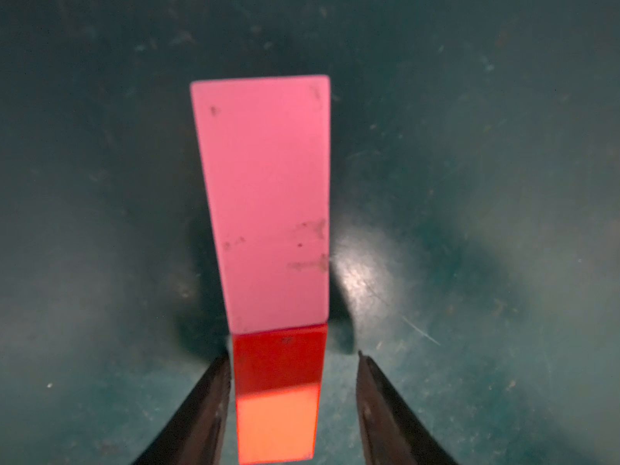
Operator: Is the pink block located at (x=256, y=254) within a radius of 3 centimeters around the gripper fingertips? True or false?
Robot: false
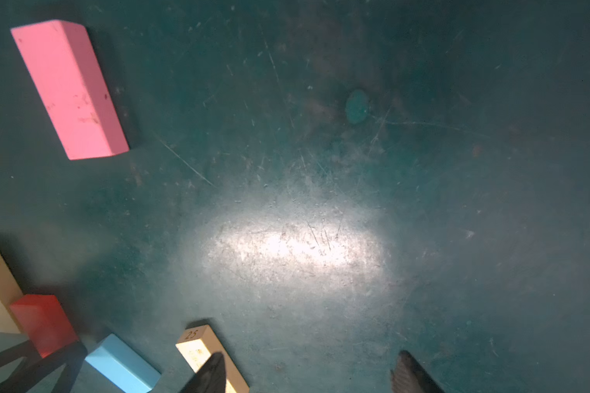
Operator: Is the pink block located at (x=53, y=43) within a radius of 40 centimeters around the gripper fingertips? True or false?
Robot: true
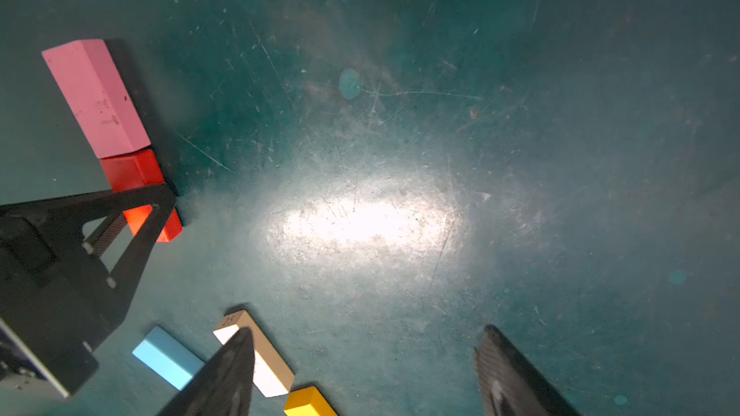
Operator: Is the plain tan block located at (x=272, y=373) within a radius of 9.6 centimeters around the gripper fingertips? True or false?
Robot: false
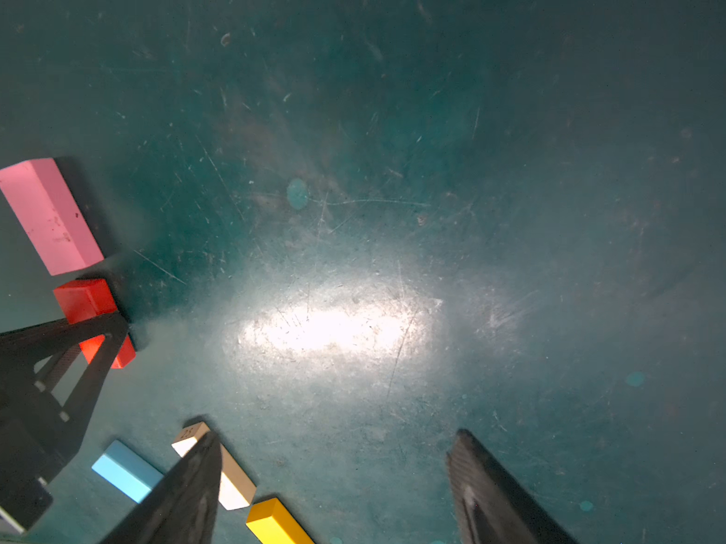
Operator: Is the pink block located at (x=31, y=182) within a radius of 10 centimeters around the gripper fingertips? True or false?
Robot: false
